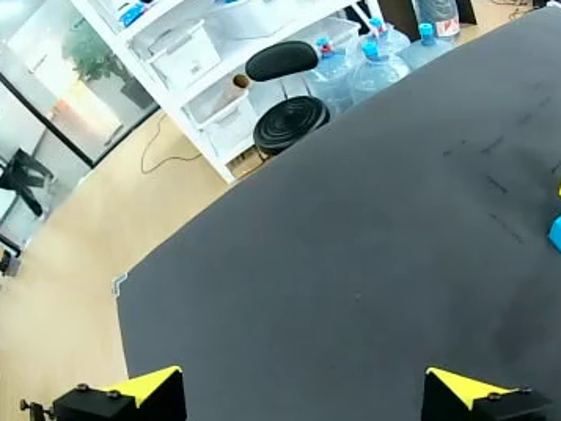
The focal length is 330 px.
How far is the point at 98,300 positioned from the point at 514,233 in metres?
2.09

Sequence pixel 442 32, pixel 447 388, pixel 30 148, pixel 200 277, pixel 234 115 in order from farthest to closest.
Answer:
pixel 30 148 > pixel 442 32 > pixel 234 115 > pixel 200 277 > pixel 447 388

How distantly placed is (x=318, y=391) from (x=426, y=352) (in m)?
0.11

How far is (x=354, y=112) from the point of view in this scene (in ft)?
1.64

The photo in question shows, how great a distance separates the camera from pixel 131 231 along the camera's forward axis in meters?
1.99

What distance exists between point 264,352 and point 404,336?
0.488 ft

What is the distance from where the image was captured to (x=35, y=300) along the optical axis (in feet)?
7.23

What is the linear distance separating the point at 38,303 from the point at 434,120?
2.96 meters

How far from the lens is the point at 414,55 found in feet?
3.94

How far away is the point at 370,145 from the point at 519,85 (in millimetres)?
274

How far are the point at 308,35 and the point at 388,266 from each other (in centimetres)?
161.3

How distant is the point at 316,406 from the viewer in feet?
0.90

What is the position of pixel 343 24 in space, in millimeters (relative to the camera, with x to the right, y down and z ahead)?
(320, -1027, 1579)

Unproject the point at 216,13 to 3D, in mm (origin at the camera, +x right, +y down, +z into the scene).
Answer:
(-318, -957, 1371)

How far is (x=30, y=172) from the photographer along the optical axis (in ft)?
8.83

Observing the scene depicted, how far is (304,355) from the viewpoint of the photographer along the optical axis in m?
0.31

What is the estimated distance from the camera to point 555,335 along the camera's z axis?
207 millimetres

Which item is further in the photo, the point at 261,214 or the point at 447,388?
the point at 261,214

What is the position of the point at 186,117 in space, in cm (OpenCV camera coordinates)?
(-44.6, -45.0, 148.5)

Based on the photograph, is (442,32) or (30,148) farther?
(30,148)

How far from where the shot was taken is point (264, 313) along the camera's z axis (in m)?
0.36

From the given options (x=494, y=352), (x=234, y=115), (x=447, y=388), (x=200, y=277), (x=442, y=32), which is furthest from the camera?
(x=442, y=32)

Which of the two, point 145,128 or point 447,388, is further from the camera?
point 145,128
